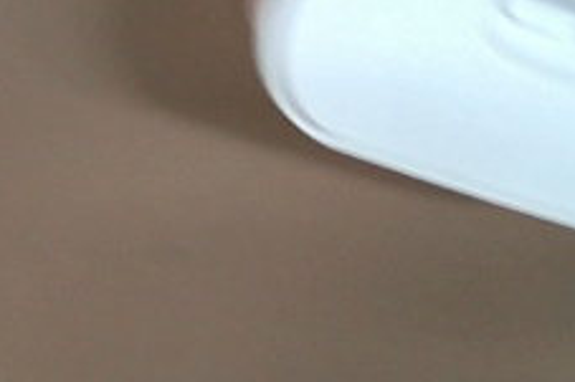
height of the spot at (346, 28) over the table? Its height is 0.155 m.
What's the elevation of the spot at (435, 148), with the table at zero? Its height is 0.151 m.
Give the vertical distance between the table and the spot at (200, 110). Its height is 0.000 m.
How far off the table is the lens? The camera is at 0.639 m.
